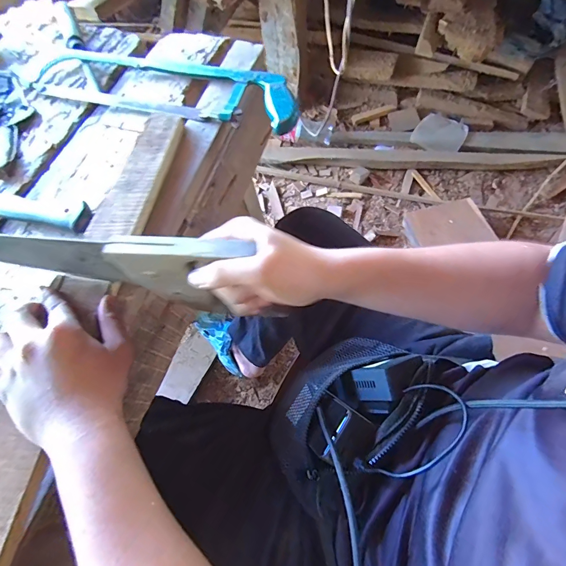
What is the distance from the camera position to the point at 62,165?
483 millimetres

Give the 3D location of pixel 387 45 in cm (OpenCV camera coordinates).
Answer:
(42.7, -96.8, 141.1)

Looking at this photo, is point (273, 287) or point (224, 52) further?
point (224, 52)

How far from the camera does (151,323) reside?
412mm

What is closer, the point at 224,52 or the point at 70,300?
the point at 70,300

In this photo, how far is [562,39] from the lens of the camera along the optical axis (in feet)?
3.984

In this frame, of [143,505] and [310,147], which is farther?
[310,147]

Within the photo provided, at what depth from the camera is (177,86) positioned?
1.711 ft

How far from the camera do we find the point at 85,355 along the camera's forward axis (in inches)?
11.47

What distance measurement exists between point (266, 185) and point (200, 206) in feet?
2.985

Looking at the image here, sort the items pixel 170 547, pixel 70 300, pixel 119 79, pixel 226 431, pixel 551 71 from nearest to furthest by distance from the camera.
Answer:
1. pixel 170 547
2. pixel 70 300
3. pixel 226 431
4. pixel 119 79
5. pixel 551 71

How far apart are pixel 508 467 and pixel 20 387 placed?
0.366m

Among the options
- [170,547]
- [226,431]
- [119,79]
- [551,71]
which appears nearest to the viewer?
[170,547]

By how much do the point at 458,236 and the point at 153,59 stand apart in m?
0.962

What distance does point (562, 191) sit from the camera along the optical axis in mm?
1227

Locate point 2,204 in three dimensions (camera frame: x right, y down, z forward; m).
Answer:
(-0.346, -0.097, 0.428)

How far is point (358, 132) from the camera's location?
4.527ft

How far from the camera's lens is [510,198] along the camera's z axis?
1.252 metres

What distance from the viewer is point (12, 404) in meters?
0.279

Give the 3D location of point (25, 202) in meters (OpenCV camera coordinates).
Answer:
(-0.319, -0.099, 0.429)

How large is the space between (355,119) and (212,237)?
1.349 meters

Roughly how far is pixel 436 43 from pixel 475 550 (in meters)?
1.460

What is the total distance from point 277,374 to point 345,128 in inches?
39.76
